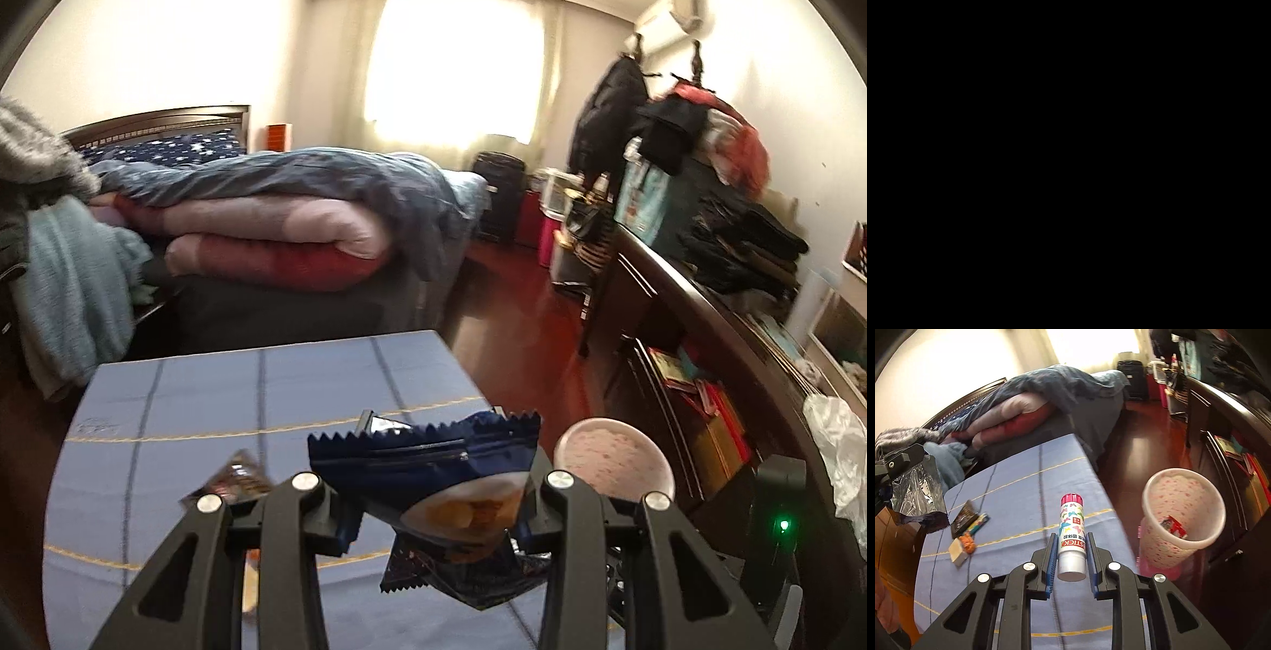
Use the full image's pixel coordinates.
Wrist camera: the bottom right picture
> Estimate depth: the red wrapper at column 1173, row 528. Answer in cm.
41.5 cm
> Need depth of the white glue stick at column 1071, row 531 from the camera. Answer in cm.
11.0 cm
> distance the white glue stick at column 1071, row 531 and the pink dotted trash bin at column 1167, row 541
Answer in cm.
23.3 cm
